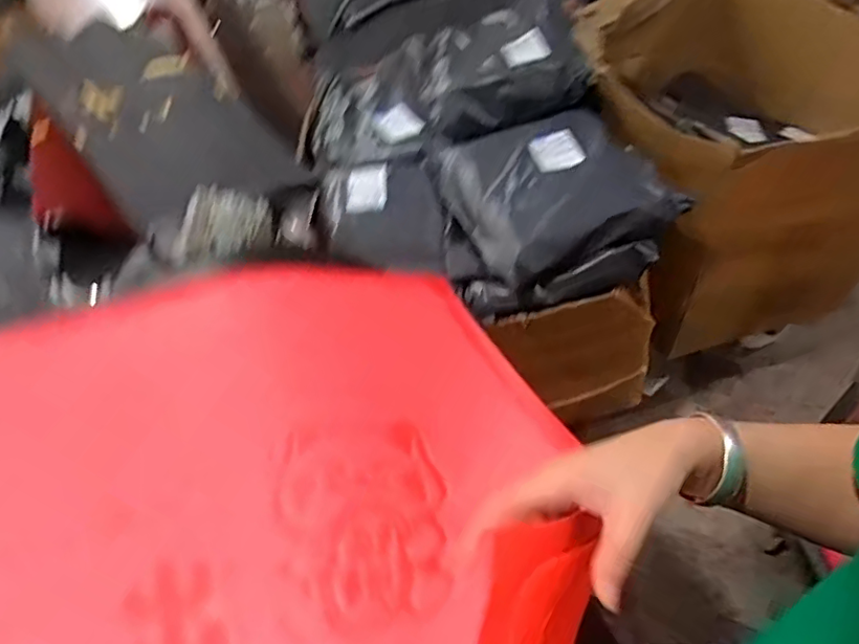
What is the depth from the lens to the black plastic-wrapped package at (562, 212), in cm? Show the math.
Opposite edges: (436, 158), (689, 205)
Real span across the line of sight ≈ 48.1 cm
Span in the image = √((689 − 436)² + (205 − 158)²) = 257 px
Focal length ≈ 600 px
Depth = focal length × real span ÷ span in the image = 600 × 48.1 ÷ 257 = 112.3 cm
